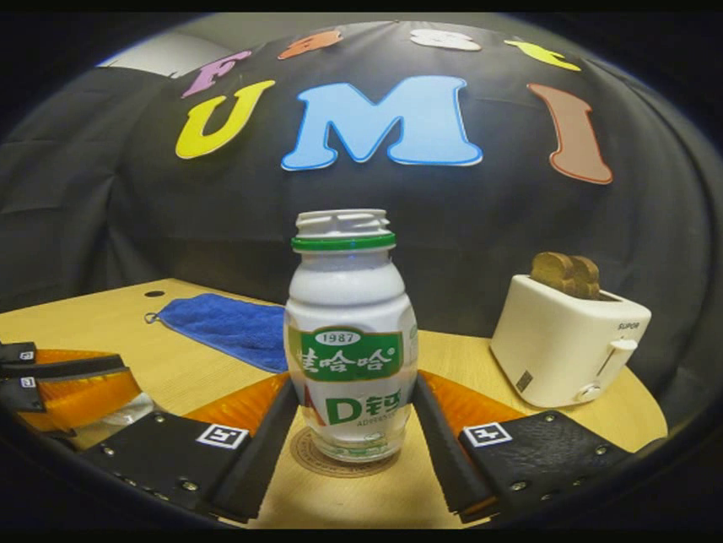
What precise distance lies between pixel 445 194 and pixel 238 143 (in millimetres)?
481

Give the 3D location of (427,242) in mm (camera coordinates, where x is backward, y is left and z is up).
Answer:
(-415, -110, 55)

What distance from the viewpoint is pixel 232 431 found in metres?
0.062

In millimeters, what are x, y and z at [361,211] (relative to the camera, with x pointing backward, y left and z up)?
(-99, 0, 27)

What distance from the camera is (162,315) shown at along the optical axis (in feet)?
1.150

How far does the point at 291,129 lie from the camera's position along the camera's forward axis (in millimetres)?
436

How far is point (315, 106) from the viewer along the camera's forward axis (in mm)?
410

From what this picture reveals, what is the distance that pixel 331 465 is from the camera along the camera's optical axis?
0.445ft

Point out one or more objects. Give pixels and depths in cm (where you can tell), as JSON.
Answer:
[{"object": "white toaster", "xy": [569, 344]}, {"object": "teapot", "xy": [134, 408]}, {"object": "white water bottle", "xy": [349, 347]}, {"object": "round brown coaster", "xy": [313, 465], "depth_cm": 13.4}]

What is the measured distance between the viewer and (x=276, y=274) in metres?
0.520

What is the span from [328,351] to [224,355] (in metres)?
0.277

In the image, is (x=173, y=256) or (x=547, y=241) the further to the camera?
(x=173, y=256)

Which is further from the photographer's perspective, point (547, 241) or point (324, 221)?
point (547, 241)

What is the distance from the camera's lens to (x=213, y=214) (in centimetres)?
54.4

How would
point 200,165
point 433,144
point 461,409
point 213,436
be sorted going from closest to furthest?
point 213,436, point 461,409, point 433,144, point 200,165

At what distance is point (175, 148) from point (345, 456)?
2.826 ft

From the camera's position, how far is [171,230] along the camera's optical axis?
0.605m

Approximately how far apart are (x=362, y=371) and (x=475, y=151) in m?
0.424
